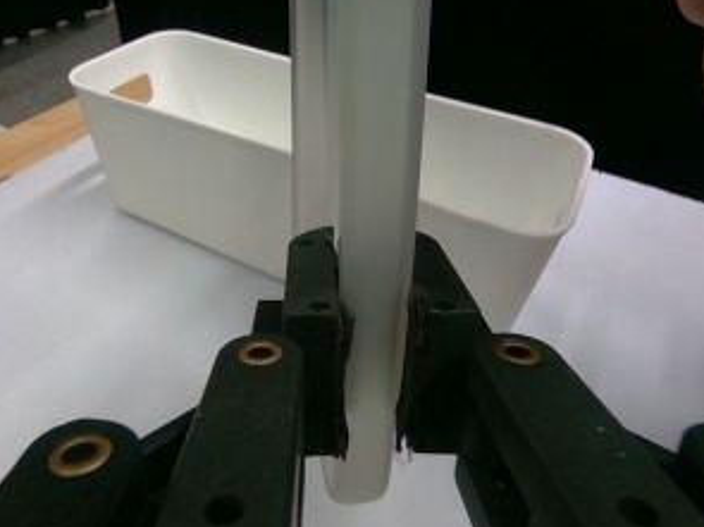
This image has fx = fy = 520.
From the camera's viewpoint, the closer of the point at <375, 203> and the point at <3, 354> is the point at <375, 203>.
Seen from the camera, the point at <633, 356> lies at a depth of 30 centimeters.
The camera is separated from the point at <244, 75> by 33 centimeters.
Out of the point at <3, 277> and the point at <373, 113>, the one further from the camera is the point at <3, 277>.
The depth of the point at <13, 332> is 26 centimeters.
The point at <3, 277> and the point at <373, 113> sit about 30 centimeters from each other.
